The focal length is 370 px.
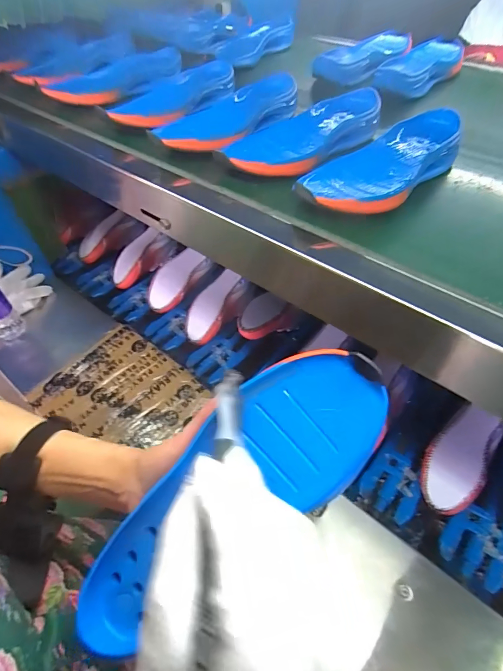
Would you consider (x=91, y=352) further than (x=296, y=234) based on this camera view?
Yes

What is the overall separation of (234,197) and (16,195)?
638 mm

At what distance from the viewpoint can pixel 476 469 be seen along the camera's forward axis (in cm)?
59.7

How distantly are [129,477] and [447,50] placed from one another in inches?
34.67

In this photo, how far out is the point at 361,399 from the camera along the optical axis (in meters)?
0.254

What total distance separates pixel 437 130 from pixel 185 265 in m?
0.575

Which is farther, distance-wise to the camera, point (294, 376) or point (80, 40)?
point (80, 40)

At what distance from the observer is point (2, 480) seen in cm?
32.1

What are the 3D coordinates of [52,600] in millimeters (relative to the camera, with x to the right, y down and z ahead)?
(-167, 222, 311)

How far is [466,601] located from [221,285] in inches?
26.41

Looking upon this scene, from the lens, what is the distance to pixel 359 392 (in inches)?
10.00

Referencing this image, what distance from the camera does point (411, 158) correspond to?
449 mm

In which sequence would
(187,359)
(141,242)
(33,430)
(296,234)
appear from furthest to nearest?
1. (141,242)
2. (187,359)
3. (296,234)
4. (33,430)

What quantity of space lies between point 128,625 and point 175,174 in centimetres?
48.8

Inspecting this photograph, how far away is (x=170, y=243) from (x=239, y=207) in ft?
1.895

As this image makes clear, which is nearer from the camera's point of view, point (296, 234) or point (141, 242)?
point (296, 234)

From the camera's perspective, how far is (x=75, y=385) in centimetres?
73.1

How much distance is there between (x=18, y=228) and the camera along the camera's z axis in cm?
86.1

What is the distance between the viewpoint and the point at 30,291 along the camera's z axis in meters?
0.856

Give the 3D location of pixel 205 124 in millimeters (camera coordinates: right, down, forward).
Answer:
(-66, -308, 534)

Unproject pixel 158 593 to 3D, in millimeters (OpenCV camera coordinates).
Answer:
(-45, 126, 181)

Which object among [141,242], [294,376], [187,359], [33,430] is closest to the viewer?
[294,376]

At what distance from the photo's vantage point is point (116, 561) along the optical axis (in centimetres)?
28.0
